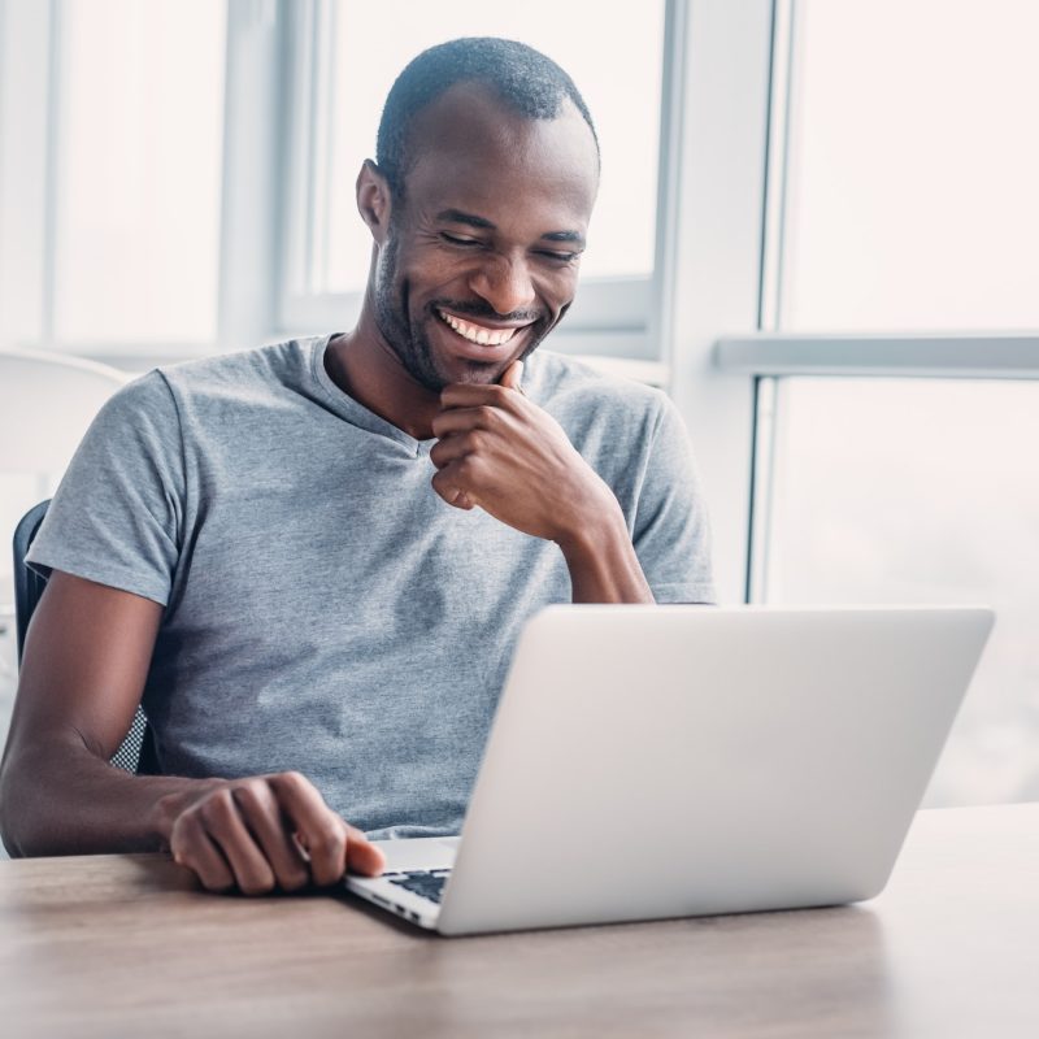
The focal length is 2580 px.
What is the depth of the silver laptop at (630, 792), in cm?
119.4
